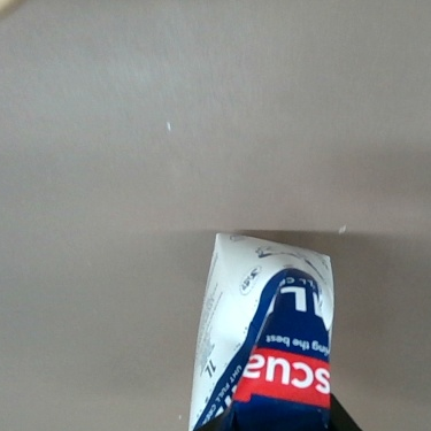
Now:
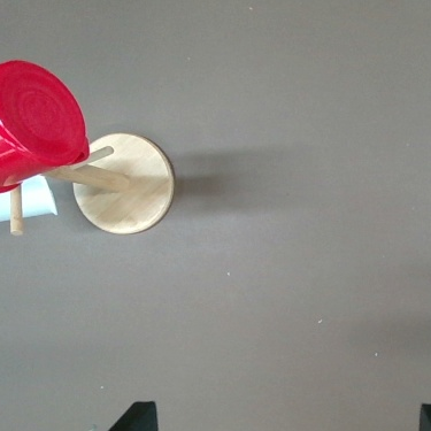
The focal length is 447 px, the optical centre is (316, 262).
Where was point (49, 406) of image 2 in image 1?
out of view
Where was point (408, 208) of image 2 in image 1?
out of view
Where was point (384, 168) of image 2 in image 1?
out of view
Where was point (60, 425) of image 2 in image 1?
out of view
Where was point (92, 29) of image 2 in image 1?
out of view
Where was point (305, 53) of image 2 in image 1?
out of view
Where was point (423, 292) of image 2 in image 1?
out of view
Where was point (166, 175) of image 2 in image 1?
out of view
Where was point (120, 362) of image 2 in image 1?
out of view
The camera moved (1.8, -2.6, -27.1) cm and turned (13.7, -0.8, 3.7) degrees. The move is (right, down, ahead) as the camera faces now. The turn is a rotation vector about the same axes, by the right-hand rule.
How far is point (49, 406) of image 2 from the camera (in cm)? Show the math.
In image 1: out of view, so can't triangulate
Depth by eye ≈ 58.7 cm
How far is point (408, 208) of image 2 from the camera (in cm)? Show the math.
In image 1: out of view, so can't triangulate
Depth by eye ≈ 55.9 cm
